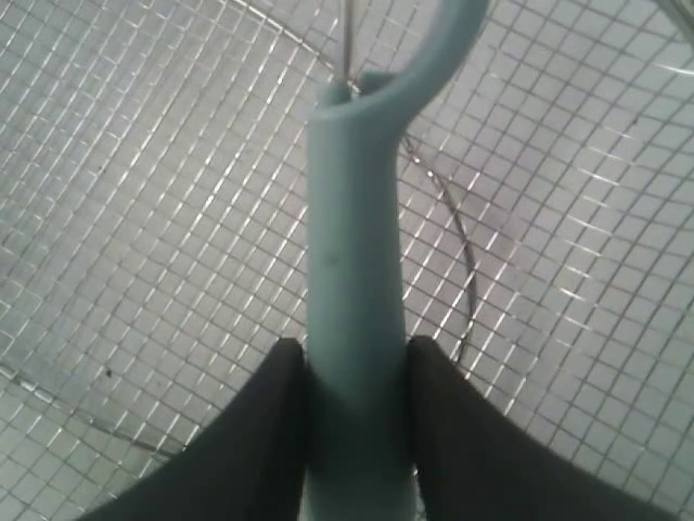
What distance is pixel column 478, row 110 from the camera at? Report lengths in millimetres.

175

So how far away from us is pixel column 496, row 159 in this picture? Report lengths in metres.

0.175

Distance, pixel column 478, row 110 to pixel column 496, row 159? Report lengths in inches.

0.7

